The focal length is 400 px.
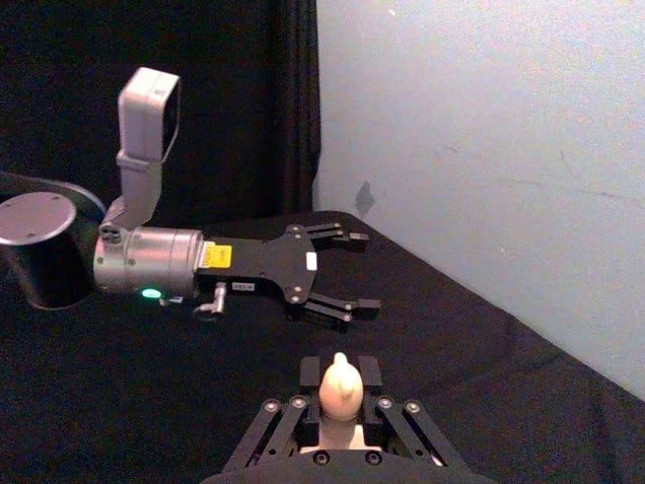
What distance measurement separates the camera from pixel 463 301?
53.0cm

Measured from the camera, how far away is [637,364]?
15.18 inches

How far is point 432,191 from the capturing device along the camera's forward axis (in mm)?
611

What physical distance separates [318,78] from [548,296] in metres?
0.65

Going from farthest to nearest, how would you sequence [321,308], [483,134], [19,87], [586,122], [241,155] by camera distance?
[241,155]
[19,87]
[483,134]
[586,122]
[321,308]

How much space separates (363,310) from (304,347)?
14.8 cm

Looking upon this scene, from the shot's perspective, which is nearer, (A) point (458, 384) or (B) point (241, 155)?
(A) point (458, 384)

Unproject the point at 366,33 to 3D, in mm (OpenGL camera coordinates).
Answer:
(77, 364, -696)

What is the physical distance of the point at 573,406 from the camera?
36.7 centimetres

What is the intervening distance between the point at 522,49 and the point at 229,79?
0.60 metres

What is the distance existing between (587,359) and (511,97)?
0.30 m

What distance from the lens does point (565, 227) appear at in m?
0.43

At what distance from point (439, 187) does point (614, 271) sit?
25.8 centimetres

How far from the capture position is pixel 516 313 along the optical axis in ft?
1.65

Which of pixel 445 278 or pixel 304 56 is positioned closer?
pixel 445 278

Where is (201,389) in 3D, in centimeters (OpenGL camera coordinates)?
(-11.5, -13.9, -37.6)

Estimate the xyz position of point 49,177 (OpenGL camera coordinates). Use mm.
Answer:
(-534, 127, -771)

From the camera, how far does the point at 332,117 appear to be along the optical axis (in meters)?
0.86

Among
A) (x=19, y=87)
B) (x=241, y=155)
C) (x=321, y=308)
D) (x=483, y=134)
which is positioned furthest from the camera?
(x=241, y=155)

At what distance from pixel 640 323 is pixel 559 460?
161 millimetres

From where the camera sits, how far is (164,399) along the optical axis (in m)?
0.36

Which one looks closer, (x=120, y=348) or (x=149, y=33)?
(x=120, y=348)

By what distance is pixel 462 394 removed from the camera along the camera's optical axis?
1.250 ft
